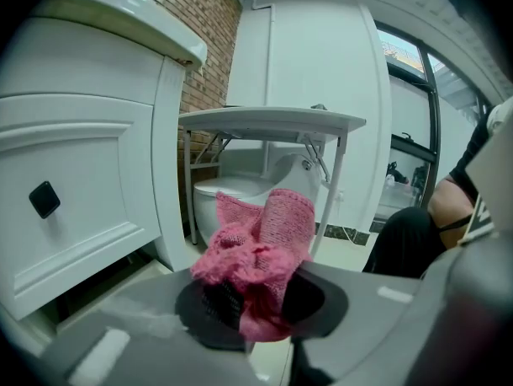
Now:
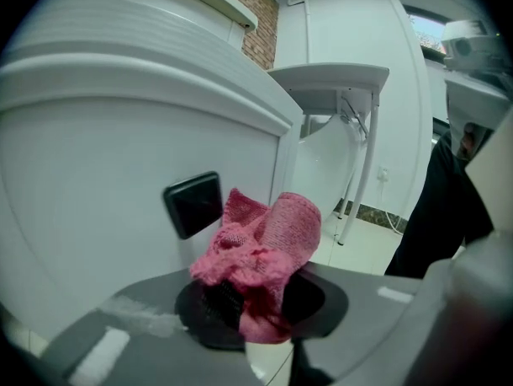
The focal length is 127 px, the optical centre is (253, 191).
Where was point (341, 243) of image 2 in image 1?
hidden
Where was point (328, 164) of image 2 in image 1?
hidden
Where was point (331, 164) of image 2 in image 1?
hidden
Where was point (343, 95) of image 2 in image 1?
[306, 137]
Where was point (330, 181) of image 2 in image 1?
hidden
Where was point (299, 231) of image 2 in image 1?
moved
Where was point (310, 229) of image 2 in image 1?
moved
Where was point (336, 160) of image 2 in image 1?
hidden
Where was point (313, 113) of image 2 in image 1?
[271, 141]
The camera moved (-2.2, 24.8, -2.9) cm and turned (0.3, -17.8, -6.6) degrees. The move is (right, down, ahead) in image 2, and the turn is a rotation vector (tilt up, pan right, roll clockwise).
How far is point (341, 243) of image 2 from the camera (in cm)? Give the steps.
Same point in image 1: hidden, so can't triangulate
Estimated depth ≈ 51.8 cm
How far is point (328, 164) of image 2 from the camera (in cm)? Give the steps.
Same point in image 1: hidden, so can't triangulate
Estimated depth ≈ 49.2 cm
